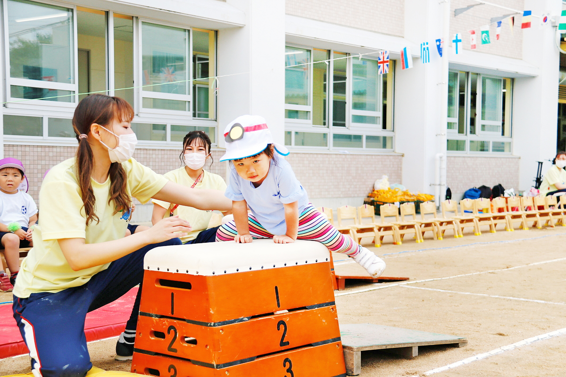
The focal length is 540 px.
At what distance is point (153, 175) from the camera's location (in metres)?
3.33

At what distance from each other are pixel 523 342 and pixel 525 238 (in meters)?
7.48

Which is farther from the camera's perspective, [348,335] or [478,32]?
[478,32]

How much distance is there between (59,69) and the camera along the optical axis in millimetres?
9891

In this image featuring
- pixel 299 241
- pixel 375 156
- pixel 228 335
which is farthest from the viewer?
pixel 375 156

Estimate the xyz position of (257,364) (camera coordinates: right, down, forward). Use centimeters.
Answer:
(-13, 88, 271)

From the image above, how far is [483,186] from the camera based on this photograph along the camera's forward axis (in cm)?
1725

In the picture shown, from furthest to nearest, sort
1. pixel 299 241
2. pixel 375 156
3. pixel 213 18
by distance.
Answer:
1. pixel 375 156
2. pixel 213 18
3. pixel 299 241

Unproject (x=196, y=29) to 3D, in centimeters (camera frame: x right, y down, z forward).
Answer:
(-186, -341, 1170)

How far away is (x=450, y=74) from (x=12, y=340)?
626 inches

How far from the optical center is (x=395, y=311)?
4867 mm

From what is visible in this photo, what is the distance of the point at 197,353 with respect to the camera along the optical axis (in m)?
2.62

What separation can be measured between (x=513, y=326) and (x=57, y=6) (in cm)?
917

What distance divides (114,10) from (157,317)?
29.0 ft

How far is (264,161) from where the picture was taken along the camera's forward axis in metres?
3.29

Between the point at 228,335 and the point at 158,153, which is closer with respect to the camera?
the point at 228,335

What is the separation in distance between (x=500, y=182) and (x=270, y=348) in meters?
17.7

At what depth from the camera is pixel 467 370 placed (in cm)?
324

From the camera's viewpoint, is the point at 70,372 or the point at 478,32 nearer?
the point at 70,372

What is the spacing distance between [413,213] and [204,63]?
5.56 metres

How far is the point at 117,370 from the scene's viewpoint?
3.13 meters

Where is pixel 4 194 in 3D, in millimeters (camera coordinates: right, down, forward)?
(-3088, 65, 6023)

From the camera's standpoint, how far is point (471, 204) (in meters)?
11.9
